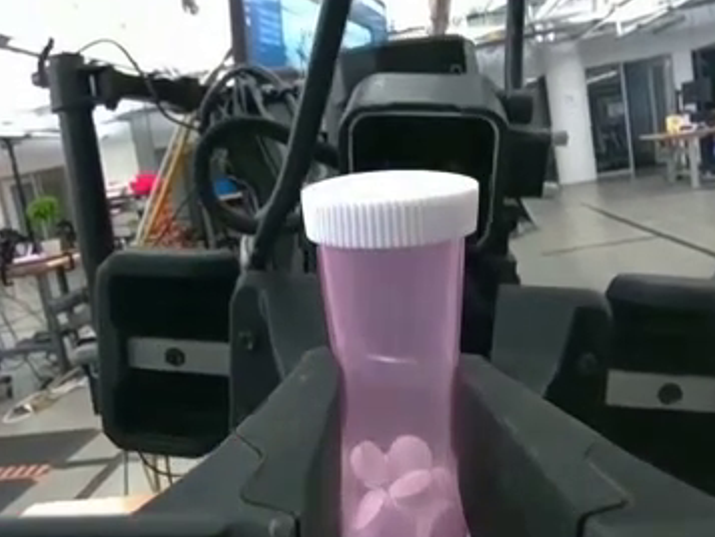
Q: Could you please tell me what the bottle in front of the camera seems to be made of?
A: The bottle seems to be made of translucent plastic.
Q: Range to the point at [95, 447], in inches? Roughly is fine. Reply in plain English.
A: The z-distance from the camera to the point at [95, 447] is 119 inches.
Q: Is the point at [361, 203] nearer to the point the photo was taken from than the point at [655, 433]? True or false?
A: True.
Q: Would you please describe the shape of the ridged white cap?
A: The cap is round, like a short, wide cylinder.
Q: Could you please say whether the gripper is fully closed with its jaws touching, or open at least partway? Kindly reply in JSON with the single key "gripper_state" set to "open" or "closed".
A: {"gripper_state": "open"}
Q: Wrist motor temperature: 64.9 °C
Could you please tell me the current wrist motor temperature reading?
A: 64.9 °C
